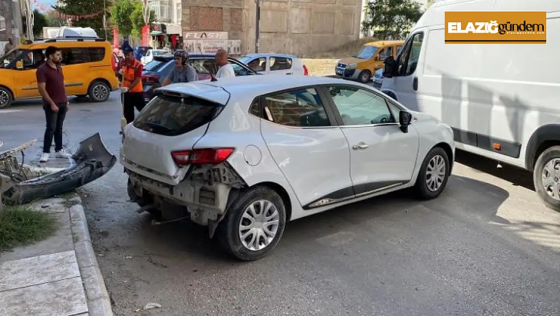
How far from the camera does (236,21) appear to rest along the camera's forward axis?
139 feet

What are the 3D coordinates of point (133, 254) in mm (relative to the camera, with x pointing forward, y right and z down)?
(4539, -1364, 892)

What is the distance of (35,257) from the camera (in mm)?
4043

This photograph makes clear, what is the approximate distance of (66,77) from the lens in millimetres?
14398

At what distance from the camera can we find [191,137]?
13.7 feet

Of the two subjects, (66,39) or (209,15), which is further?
(209,15)

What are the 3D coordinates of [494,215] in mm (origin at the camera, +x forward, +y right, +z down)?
(5746, 2529, 677)

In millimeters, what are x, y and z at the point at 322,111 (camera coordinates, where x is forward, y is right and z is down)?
(4918, 425, -468)

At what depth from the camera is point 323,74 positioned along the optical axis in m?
28.4

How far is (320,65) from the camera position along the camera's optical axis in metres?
33.1

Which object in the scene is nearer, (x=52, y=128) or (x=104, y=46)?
(x=52, y=128)

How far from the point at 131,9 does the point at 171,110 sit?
54421 mm

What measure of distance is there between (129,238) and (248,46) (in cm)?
4021

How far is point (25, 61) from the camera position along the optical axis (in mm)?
13766

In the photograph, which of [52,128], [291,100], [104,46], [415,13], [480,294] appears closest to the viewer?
[480,294]

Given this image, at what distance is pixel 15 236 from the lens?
14.3ft

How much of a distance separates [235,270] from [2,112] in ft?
37.2

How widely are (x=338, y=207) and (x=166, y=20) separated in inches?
2253

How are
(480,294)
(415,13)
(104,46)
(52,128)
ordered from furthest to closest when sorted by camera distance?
(415,13) > (104,46) > (52,128) > (480,294)

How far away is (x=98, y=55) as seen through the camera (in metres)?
15.1

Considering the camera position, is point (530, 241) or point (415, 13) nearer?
point (530, 241)

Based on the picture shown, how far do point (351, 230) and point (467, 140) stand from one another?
10.3 ft

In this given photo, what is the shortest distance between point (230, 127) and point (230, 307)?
1515 millimetres
